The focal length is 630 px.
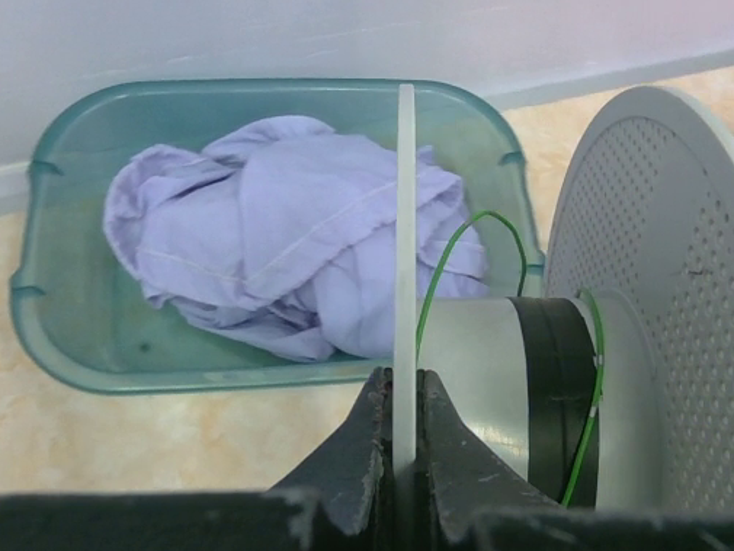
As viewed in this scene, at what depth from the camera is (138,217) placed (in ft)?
1.581

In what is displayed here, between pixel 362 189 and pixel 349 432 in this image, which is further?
pixel 362 189

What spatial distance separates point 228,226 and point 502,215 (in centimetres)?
20.9

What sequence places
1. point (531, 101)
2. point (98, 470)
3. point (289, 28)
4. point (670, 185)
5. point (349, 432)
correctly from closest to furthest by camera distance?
point (349, 432), point (670, 185), point (98, 470), point (289, 28), point (531, 101)

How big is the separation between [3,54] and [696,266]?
0.492 meters

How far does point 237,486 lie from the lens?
0.454 m

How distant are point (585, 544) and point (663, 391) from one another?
0.128 meters

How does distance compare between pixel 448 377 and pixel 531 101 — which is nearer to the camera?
pixel 448 377

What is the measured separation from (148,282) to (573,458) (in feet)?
1.270

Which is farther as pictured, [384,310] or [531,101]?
[531,101]

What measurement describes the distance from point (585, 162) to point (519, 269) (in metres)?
0.279

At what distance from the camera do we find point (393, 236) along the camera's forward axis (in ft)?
1.529

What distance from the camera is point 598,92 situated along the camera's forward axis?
64.6cm

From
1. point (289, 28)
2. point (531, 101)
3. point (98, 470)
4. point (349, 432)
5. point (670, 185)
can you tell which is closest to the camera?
point (349, 432)

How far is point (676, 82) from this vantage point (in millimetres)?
654

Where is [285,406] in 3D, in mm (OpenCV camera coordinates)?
(-62, 100, 482)

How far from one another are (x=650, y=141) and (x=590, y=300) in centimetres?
4.5

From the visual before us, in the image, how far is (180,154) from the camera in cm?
50.8

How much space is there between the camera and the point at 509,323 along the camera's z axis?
0.528 feet

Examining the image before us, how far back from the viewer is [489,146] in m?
0.514

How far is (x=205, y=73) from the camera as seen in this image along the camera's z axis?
53.1 cm

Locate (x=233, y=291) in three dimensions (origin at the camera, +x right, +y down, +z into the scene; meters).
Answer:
(-0.094, 0.012, 0.452)

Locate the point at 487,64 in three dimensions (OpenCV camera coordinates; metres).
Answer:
(0.119, -0.206, 0.617)
